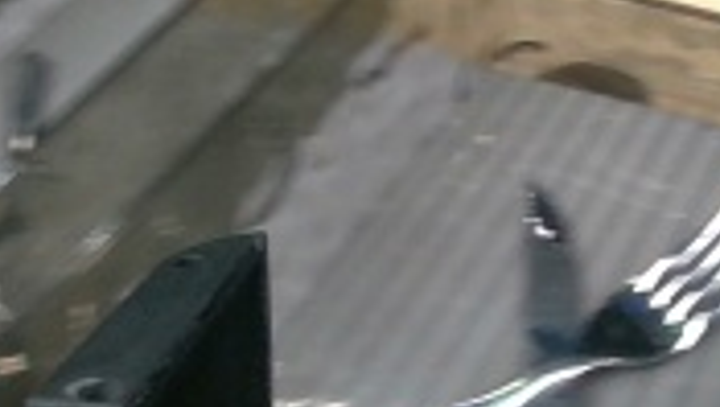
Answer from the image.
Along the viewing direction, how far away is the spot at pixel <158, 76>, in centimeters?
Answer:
The depth is 24.6 cm.
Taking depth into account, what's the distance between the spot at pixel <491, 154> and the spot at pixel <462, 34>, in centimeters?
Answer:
I'd say 4.2 cm.
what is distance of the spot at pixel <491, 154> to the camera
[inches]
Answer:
Around 11.5 in.
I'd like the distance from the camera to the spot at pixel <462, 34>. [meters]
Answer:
It's roughly 0.300 m from the lens.
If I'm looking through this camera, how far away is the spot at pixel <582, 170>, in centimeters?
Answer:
Estimated at 27.9 cm.
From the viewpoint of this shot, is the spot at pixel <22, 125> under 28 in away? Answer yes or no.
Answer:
yes
